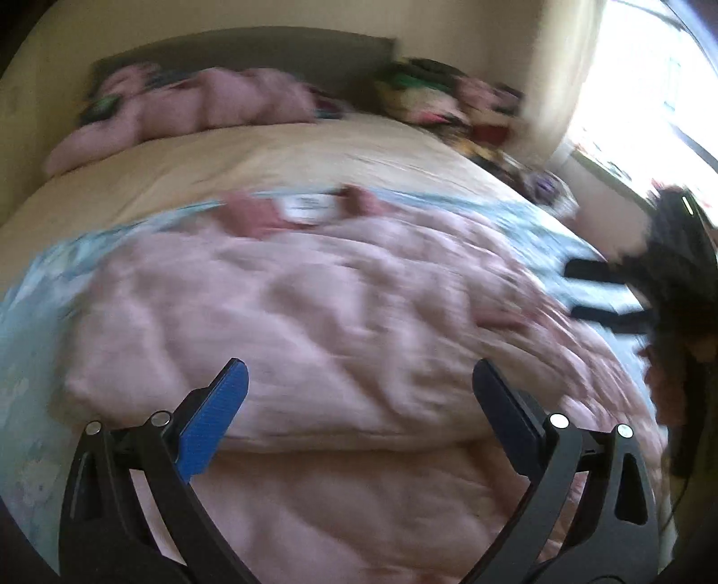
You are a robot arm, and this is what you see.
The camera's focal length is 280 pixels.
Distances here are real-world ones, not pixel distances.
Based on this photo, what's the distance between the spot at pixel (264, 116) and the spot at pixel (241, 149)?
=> 417 mm
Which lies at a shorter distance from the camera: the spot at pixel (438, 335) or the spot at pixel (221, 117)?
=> the spot at pixel (438, 335)
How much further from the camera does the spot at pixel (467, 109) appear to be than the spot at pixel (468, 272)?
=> 1083 mm
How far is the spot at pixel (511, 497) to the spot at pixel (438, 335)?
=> 137 mm
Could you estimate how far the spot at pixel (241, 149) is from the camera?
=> 693 mm
